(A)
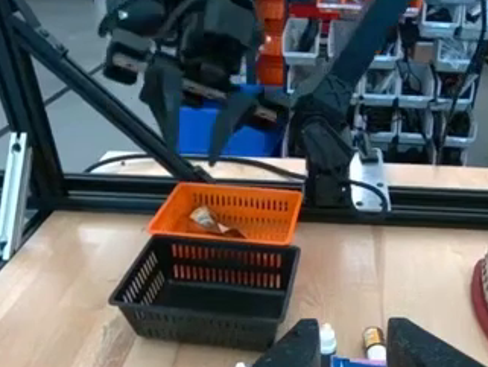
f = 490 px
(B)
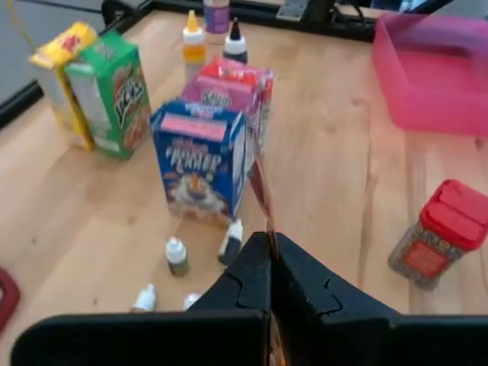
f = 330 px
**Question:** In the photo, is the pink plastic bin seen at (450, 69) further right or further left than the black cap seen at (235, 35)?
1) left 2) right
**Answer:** 2

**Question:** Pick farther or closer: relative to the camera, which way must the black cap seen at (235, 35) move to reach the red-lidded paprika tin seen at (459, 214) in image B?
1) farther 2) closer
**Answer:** 2

